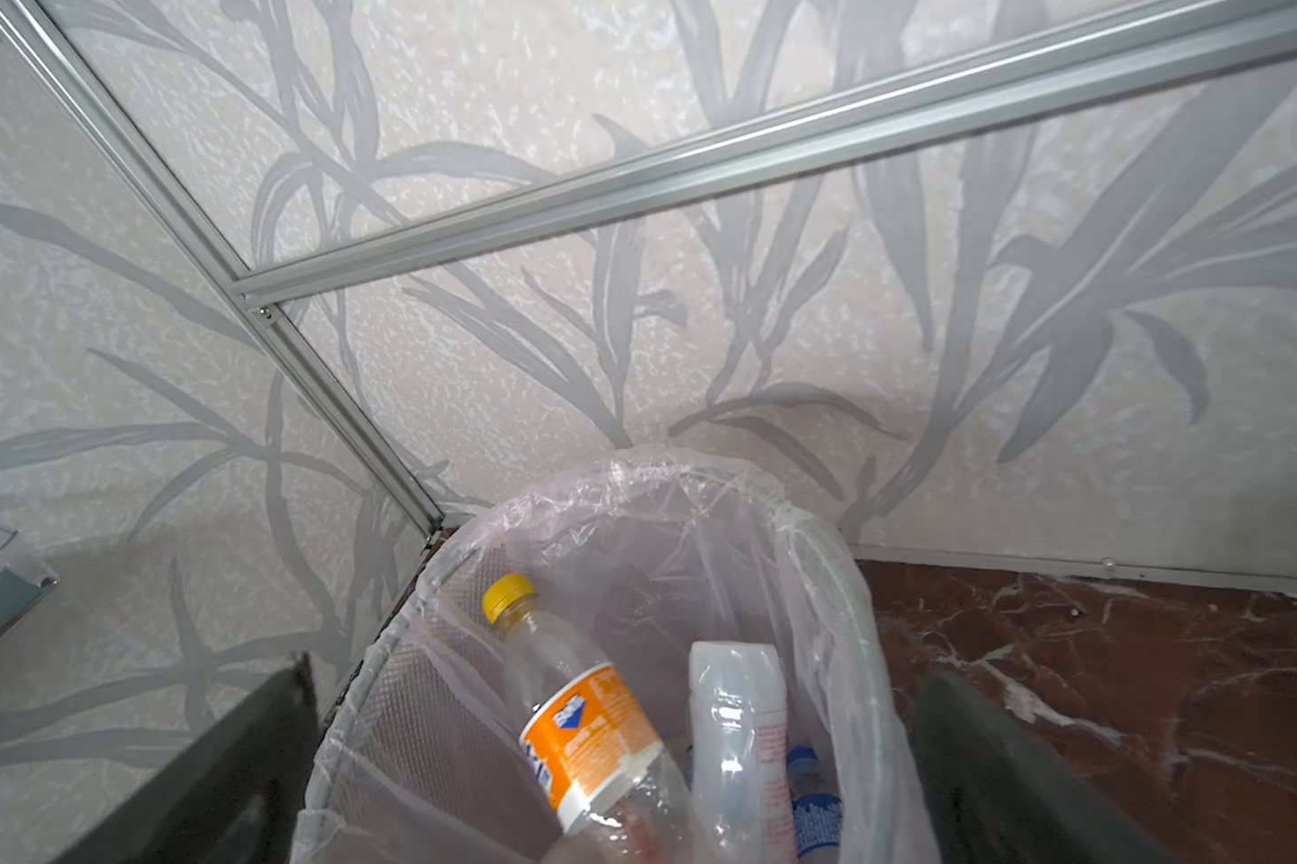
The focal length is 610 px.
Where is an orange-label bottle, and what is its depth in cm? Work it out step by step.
Pixel: (588, 738)
Edges: (535, 777), (642, 711)
Size in the image = sqrt((642 - 535)**2 + (777 - 711)**2) = 126 px
Actual size ~ 6.0 cm
Distance from the camera = focal length * actual size / size in the image = 610 * 6.0 / 126 = 29.0 cm
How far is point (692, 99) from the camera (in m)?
0.40
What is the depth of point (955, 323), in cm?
42.2
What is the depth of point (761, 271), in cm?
45.5
